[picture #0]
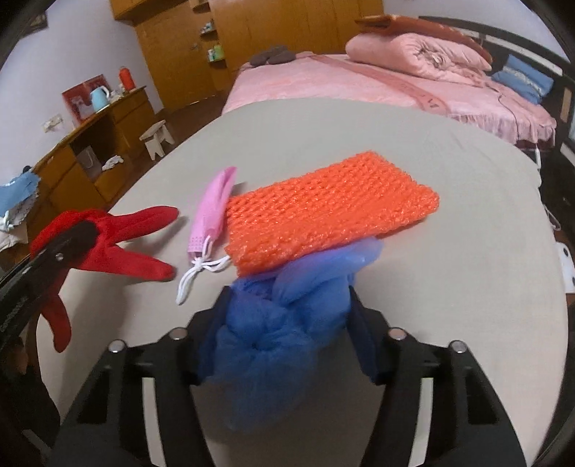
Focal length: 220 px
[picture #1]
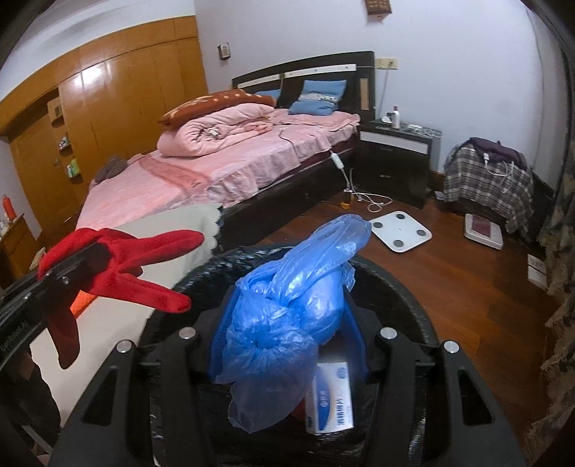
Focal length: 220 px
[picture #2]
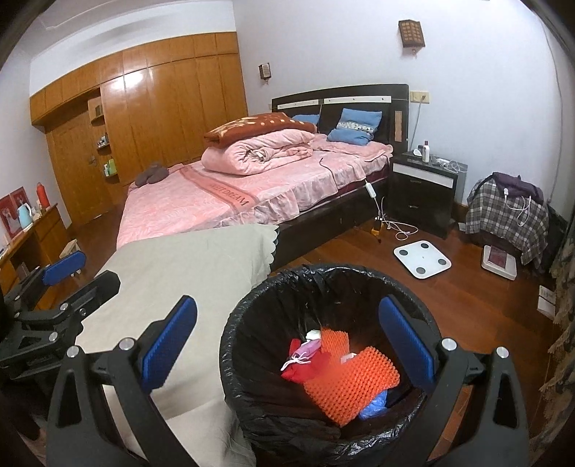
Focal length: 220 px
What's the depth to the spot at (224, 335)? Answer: 12.0 inches
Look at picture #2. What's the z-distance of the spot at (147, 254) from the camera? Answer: 23.2 inches
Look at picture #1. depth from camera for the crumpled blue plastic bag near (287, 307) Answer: 3.8 inches
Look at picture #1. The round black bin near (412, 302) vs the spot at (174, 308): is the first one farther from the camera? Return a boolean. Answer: true
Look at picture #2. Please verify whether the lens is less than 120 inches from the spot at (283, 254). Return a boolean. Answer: true
